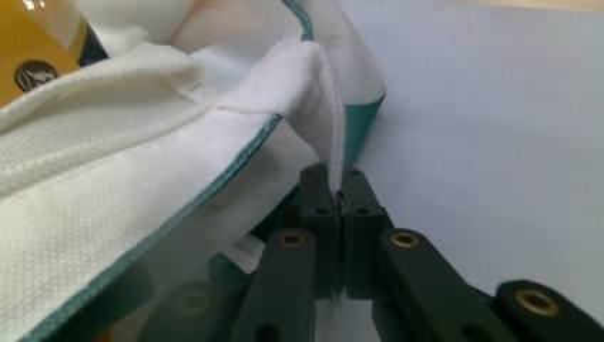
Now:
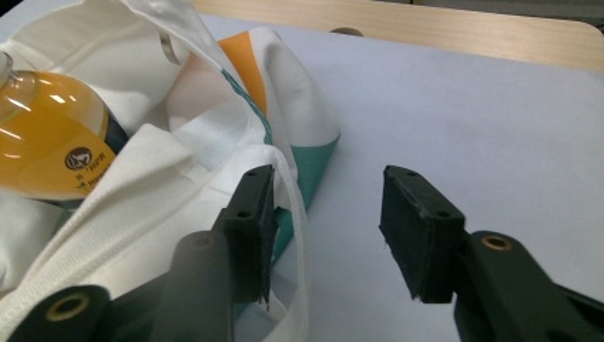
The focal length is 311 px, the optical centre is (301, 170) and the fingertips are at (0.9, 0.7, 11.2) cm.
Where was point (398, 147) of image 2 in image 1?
[455, 113]
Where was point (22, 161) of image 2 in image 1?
out of view
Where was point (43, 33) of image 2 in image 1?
out of view
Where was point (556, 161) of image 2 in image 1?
out of view
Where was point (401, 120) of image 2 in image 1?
[457, 83]
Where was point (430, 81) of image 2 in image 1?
[492, 40]
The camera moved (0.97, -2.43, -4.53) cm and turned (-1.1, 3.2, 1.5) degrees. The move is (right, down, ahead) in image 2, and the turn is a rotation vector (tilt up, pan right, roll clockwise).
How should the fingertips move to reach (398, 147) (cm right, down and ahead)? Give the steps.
Same point in image 1: (455, 113)
Lens distortion: small
Corrected for the turn = (455, 113) rotated by (1.1, -3.2, -1.5) degrees = (433, 105)
Disparity in y = 105 - 147 = -42 px
Pixels from centre = 105 - 170 = -65 px
Depth = (focal length * move down - pixels from centre * move ahead) / disparity = (311 * (-2.43) - (-65) * (-4.53)) / (-42) = (-755.73 - 294.45) / (-42) = -1050.18 / (-42) = 25.0 cm
Right of the camera = (x - centre x) * depth / focal length = (398 - 301) * 25.0 / 311 = 7.8 cm
Down from the camera = (y - centre y) * depth / focal length = (147 - 170) * 25.0 / 311 = -1.8 cm
From the fingertips = (right, down, depth) - fingertips = (7.8, -1.8, 25.0) - (0.9, 0.7, 11.2) = (6.9, -2.5, 13.8) cm
Would the fingertips close on that exact spot? no
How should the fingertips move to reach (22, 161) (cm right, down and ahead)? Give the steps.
Same point in image 1: out of view, so can't triangulate
Estimated depth ≈ 12.9 cm
Right of the camera = (x - centre x) * depth / focal length = (22 - 301) * 12.9 / 311 = -11.6 cm
Down from the camera = (y - centre y) * depth / focal length = (161 - 170) * 12.9 / 311 = -0.4 cm
From the fingertips = (right, down, depth) - fingertips = (-11.6, -0.4, 12.9) - (0.9, 0.7, 11.2) = (-12.5, -1.1, 1.7) cm
Would the fingertips close on that exact spot? no
